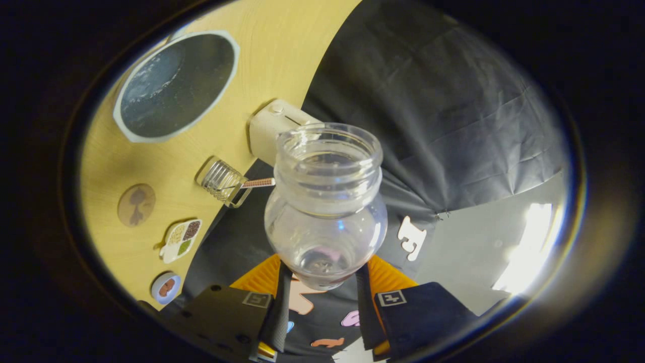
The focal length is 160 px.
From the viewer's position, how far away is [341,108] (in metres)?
0.865

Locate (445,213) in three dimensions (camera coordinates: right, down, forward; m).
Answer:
(1.086, 0.267, 1.203)

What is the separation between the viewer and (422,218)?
3.681 ft

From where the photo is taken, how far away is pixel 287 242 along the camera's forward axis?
8.2 centimetres

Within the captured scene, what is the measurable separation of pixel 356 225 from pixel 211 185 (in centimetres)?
34.9

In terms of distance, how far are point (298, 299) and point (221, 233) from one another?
0.525 m

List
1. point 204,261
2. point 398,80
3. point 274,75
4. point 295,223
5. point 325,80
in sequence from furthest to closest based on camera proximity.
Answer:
point 325,80 > point 398,80 > point 204,261 > point 274,75 > point 295,223

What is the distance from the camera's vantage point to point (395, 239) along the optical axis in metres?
0.963

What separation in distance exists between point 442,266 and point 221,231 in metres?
1.734

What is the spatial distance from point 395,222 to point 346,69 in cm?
107.4

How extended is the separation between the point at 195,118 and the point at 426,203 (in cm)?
146.5

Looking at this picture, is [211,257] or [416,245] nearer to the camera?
[211,257]

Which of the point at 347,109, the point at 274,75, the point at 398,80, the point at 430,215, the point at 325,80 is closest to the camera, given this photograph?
the point at 274,75

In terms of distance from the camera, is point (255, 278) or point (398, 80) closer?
point (255, 278)

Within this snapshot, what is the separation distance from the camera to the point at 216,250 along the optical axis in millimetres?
582

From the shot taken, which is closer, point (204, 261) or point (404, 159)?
point (204, 261)

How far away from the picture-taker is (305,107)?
3.132ft

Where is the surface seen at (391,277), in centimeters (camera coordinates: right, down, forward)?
(4.3, 6.7, 8.7)

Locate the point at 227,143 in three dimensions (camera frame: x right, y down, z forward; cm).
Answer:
(-24.9, -12.7, 34.9)

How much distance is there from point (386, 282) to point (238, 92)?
0.391 m

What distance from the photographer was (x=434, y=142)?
811 mm

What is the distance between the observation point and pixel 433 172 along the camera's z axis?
0.960 meters

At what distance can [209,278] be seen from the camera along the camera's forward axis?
1.670 feet
